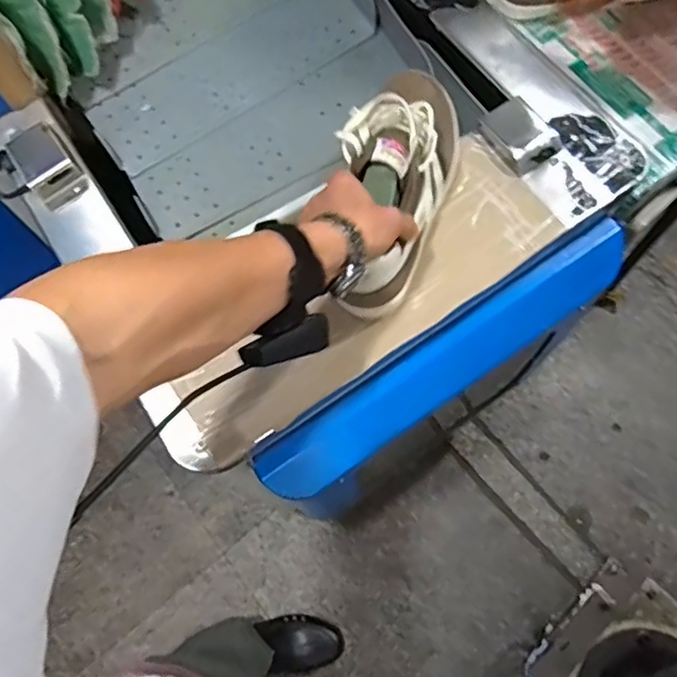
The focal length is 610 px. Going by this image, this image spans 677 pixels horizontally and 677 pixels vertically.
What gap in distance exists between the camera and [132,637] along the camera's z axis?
1219 millimetres

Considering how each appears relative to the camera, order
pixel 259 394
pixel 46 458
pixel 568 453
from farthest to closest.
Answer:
pixel 568 453
pixel 259 394
pixel 46 458

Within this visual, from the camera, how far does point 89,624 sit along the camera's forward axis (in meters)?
1.232

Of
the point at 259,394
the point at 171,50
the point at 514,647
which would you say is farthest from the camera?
the point at 514,647

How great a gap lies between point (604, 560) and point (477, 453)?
0.318 meters

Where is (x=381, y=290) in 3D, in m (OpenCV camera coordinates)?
(0.040, -0.045, 0.565)

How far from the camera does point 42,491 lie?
0.265 metres

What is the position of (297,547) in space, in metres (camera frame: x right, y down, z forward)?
(-0.085, 0.431, 1.276)

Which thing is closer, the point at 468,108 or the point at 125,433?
the point at 468,108

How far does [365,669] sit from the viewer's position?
3.909 ft

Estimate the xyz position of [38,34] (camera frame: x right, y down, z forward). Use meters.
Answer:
(-0.330, -0.334, 0.671)

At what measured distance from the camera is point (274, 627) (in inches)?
46.61

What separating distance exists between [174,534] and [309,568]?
0.292 metres

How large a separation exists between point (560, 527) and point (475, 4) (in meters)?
0.988

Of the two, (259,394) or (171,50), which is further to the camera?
(171,50)

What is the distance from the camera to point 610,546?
123.6 centimetres

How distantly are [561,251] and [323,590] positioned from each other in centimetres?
86.9

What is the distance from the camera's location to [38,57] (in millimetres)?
680

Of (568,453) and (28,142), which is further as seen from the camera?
(568,453)

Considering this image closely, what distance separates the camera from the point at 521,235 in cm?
63.9

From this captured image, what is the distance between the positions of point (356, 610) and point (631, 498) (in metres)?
0.614

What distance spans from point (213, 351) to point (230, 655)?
0.801 m

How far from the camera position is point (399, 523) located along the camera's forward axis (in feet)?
4.179
